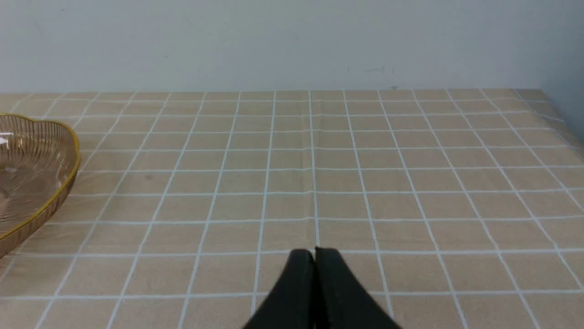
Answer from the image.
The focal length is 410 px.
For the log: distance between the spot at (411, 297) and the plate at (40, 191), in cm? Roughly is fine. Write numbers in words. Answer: Thirty-four centimetres.
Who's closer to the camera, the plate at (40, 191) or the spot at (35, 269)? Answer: The spot at (35, 269).
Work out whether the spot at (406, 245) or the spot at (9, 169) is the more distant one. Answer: The spot at (9, 169).
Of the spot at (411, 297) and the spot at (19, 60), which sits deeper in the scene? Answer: The spot at (19, 60).
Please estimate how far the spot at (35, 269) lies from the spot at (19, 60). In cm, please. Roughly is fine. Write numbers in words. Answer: Thirty-six centimetres.
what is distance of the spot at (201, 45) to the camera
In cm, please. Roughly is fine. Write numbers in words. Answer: Fifty-four centimetres.
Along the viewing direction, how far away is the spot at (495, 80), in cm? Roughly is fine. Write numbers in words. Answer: Fifty-eight centimetres.
